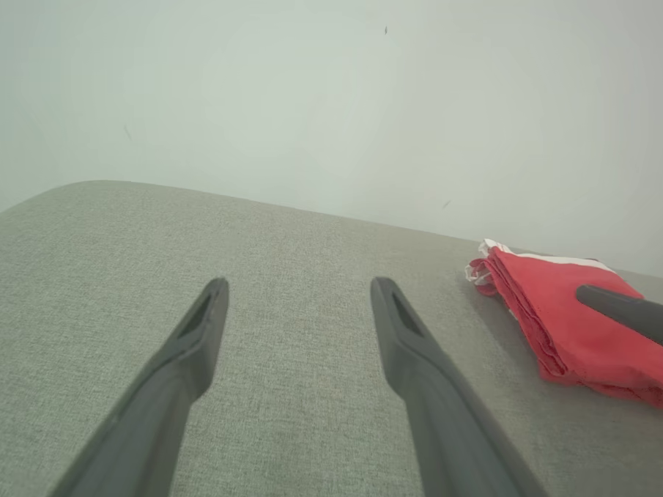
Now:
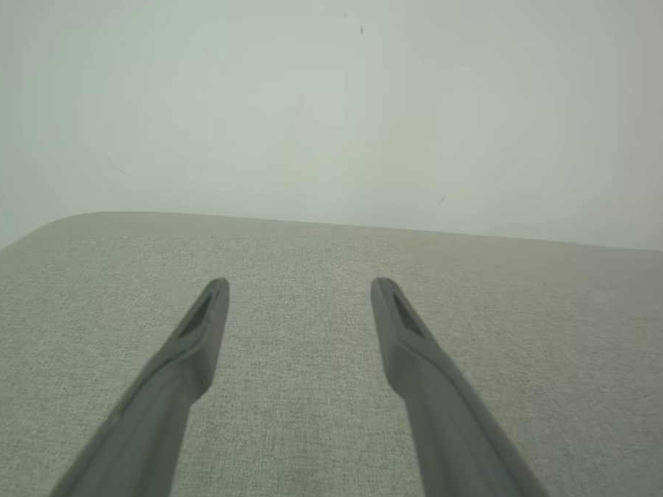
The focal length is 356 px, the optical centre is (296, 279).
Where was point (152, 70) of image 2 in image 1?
[176, 46]
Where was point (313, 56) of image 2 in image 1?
[336, 49]
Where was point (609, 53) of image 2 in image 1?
[626, 77]
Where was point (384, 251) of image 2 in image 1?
[385, 245]
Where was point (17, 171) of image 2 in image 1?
[33, 132]
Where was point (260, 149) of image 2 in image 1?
[274, 135]
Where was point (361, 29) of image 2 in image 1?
[386, 27]
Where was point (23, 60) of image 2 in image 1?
[50, 23]
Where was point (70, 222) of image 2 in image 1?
[82, 186]
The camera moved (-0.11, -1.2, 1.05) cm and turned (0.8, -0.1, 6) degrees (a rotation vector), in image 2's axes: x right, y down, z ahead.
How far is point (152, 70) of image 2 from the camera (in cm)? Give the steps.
In image 1: (176, 46)
Lens distortion: small
Corrected for the turn = (176, 46) rotated by (-0.8, 0.1, -6) degrees = (155, 67)
Shift in x = 155 - 152 = 3 px, too small to triangulate
Depth by eye ~ 53.6 cm
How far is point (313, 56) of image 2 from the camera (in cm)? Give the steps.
In image 1: (336, 49)
Lens distortion: small
Corrected for the turn = (336, 49) rotated by (-0.8, 0.1, -6) degrees = (312, 53)
Shift in y = 53 - 56 = -3 px, too small to triangulate
Depth by eye ~ 52.9 cm
